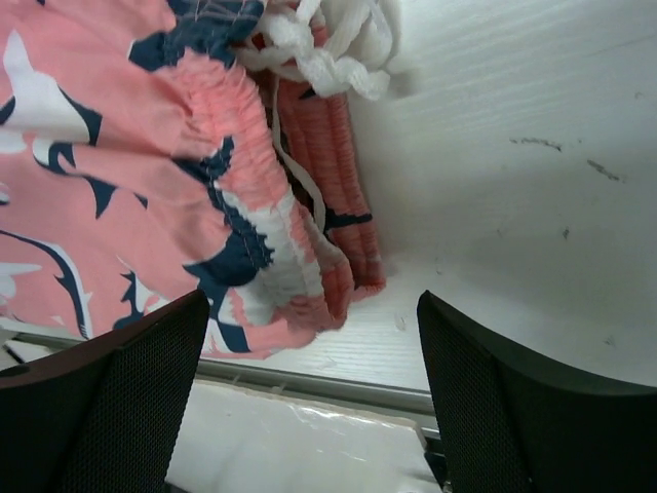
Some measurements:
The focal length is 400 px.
Input: Distance of point (366, 156) from the lens? (Unit: m)
Output: 0.161m
Input: How far does the gathered waistband at pixel (256, 236) lie from the point of view of this shot? (Unit: m)
Output: 0.147m
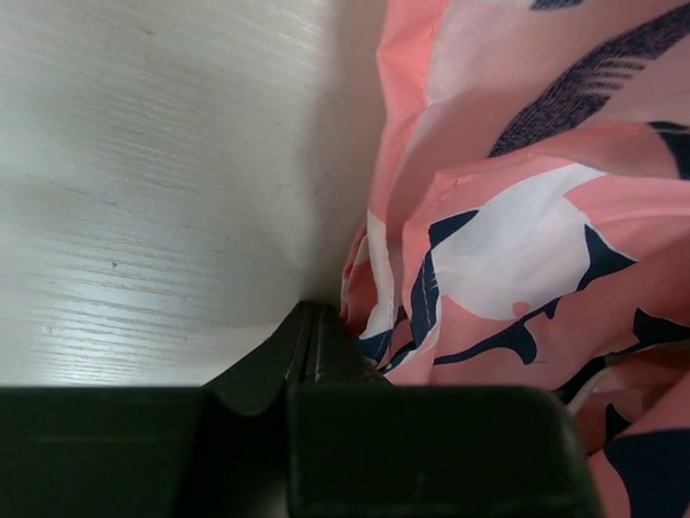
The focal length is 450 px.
Input: Distance of point (254, 389) from the lens? (Unit: m)
Output: 0.077m
Input: How far does the shorts at pixel (524, 236) lie from the point of view of this shot? (Unit: m)
Output: 0.122m
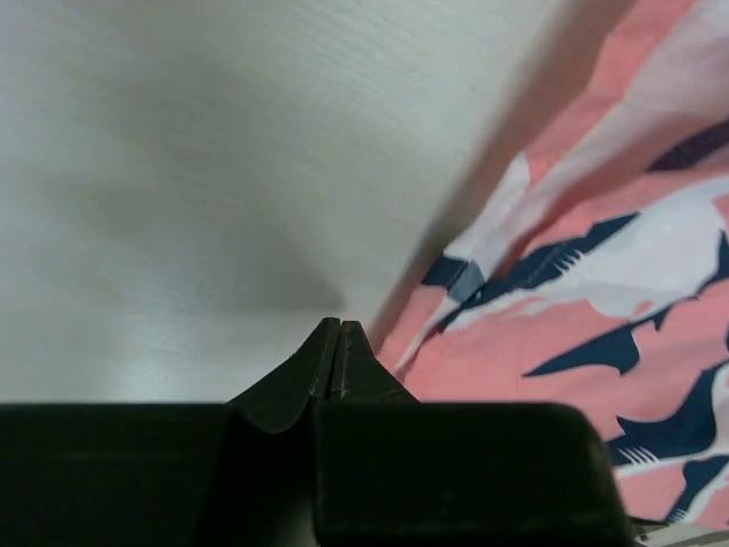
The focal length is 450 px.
Input: Distance of the cloth at pixel (596, 263) from the lens? (Unit: m)
Output: 0.143m
Input: How far does point (418, 312) lie from the point of view of this shot? (Unit: m)
Output: 0.150m
